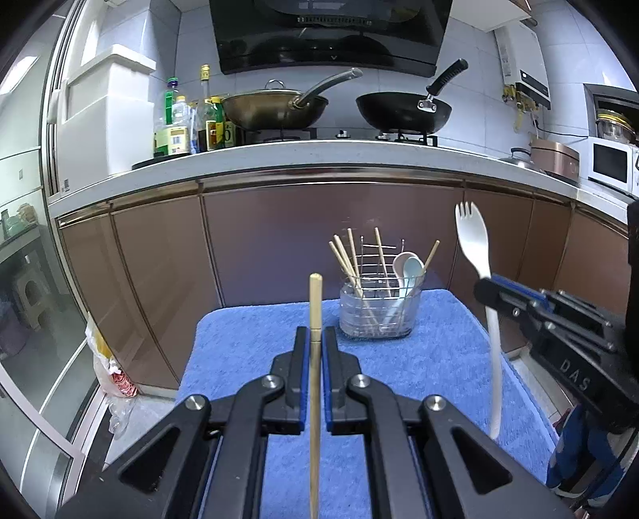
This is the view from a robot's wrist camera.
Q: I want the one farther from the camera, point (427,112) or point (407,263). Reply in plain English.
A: It would be point (427,112).
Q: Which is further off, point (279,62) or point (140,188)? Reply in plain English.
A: Point (279,62) lies farther out.
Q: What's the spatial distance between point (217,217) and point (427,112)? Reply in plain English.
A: Just about 61 centimetres.
